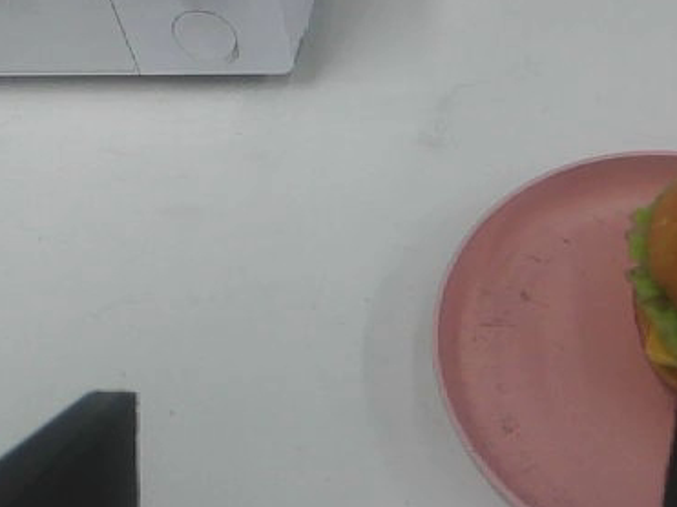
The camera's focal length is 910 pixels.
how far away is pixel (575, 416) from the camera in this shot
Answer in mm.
Maybe 389 millimetres.
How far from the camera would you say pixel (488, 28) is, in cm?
55.7 centimetres or so.
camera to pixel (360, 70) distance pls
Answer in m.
The depth is 0.548 metres.
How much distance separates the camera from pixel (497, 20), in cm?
The depth is 56.1 centimetres.
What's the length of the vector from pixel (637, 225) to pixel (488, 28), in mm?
approx 225 millimetres
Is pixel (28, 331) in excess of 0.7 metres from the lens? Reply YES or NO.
NO.
